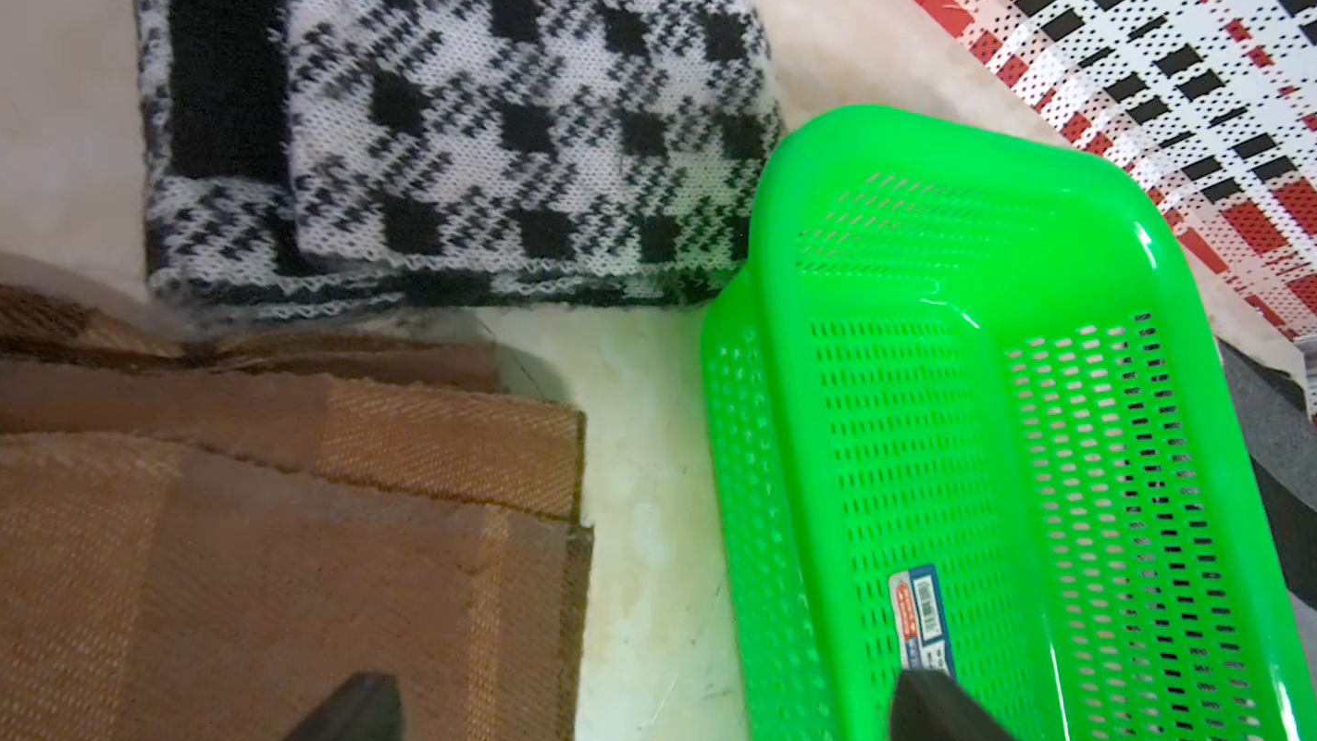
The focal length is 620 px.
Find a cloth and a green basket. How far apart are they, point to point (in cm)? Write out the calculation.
Cloth: pixel (458, 85), depth ≈ 20.6 cm
Green basket: pixel (982, 467), depth ≈ 34.0 cm
Offset in the image plane ≈ 28.5 cm
Depth offset = 34.0 - 20.6 = 13.4 cm
Straight-line distance = √(offset in the image plane² + depth offset²) = √(28.5² + 13.4²) = 31.5 cm
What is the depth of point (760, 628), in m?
0.236
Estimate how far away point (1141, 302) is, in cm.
30.9
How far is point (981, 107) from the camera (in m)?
0.431
